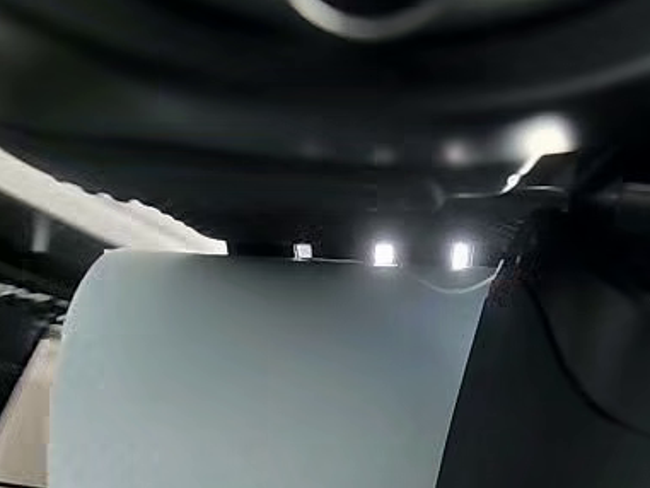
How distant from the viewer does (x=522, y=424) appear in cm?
6.3

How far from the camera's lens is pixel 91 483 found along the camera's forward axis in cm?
8.2

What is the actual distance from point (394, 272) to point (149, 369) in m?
0.044

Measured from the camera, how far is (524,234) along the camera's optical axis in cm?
6.6

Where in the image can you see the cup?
(258, 446)

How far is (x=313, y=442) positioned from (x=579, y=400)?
0.138 ft

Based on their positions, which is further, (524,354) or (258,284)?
(258,284)

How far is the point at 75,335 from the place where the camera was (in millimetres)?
89

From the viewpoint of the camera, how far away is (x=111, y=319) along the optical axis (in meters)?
0.090

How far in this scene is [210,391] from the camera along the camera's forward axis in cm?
8.4

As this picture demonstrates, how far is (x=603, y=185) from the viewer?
59mm

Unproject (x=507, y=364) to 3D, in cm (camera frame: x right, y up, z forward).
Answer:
(2.4, -1.6, 6.5)

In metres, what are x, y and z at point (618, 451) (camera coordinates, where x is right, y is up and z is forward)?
(0.035, -0.025, 0.056)

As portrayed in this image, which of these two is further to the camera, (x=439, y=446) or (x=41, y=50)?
(x=439, y=446)

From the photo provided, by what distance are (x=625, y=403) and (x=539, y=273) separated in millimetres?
19

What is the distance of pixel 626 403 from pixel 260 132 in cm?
5.2

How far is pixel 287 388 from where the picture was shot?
83 millimetres
